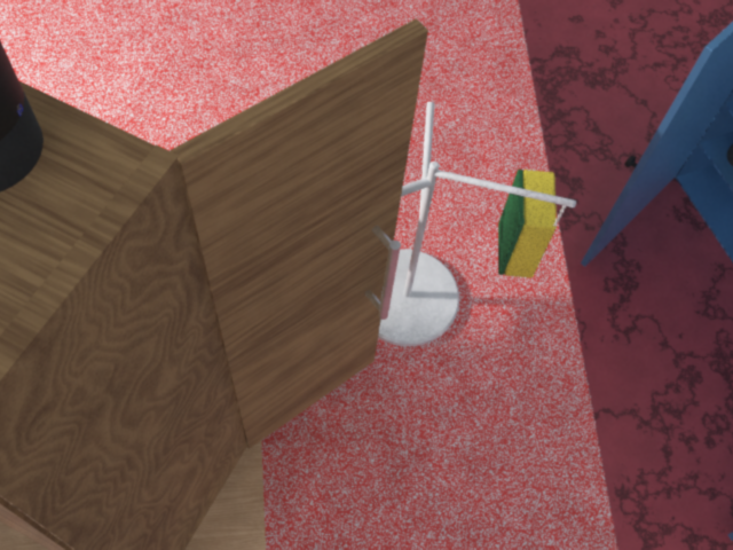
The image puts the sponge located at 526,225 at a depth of 870 mm.
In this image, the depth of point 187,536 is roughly 1004 mm.
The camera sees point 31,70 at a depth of 1362 mm.
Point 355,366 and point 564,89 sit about 1441 mm from each other.
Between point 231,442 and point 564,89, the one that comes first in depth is point 231,442.
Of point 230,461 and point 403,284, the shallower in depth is point 230,461.
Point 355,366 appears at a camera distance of 1109 mm.
